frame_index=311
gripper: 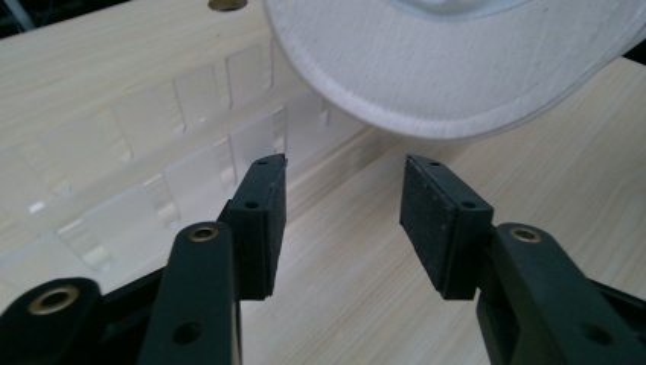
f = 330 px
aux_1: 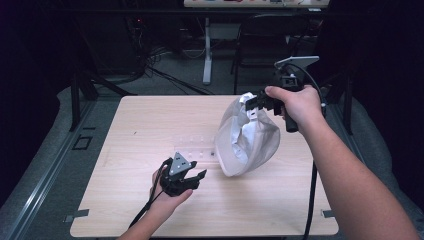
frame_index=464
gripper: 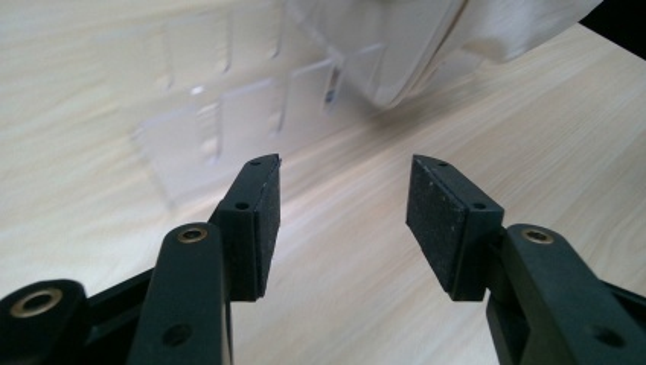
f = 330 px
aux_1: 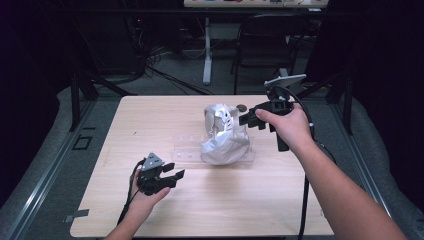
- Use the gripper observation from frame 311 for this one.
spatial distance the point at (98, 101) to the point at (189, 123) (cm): 12.3
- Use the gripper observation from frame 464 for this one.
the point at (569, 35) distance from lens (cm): 39.6
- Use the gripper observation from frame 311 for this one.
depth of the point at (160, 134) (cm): 22.4
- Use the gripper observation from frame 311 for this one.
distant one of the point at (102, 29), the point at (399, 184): point at (102, 29)
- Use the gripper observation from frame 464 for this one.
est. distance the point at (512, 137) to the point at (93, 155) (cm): 30.6
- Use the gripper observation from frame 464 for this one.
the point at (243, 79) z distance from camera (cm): 25.5
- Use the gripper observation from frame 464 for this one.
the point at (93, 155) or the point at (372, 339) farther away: point at (93, 155)
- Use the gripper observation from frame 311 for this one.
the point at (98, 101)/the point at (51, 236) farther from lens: point at (98, 101)
